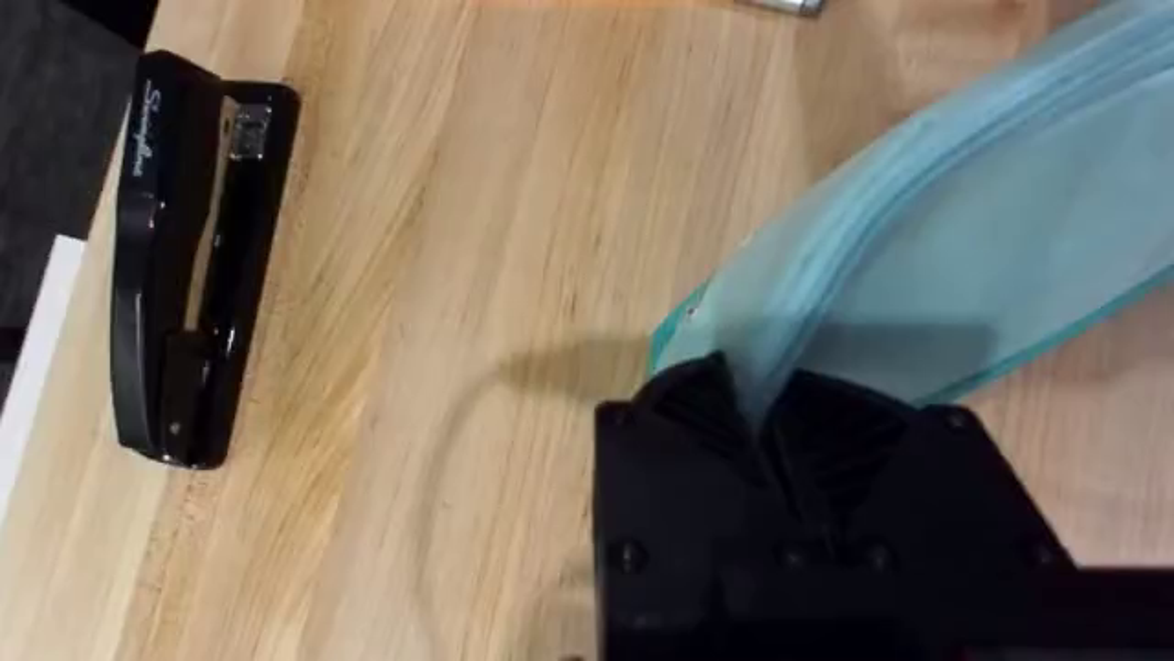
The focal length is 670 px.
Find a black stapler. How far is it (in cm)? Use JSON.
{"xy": [210, 125], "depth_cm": 28.9}
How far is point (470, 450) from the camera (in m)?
0.289
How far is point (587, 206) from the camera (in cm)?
29.1
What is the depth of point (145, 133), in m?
0.273
